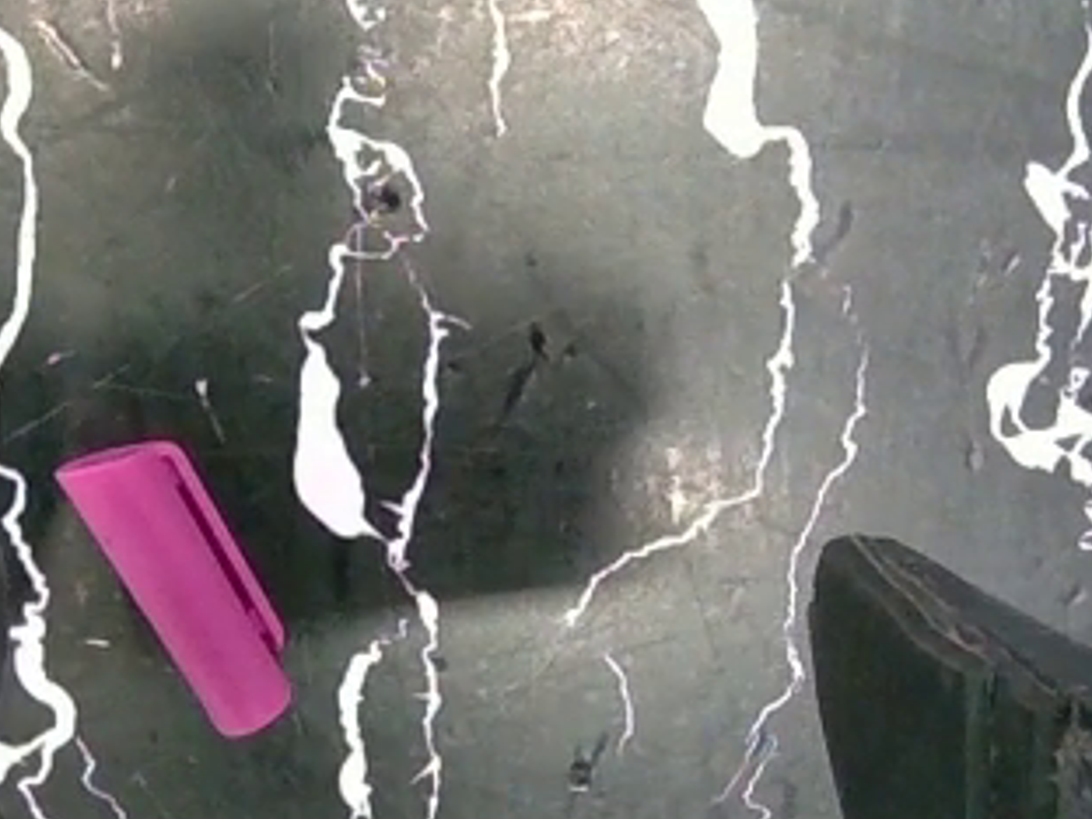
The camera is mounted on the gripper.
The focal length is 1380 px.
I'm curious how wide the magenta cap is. 1.4 cm
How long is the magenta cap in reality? 4.1 cm
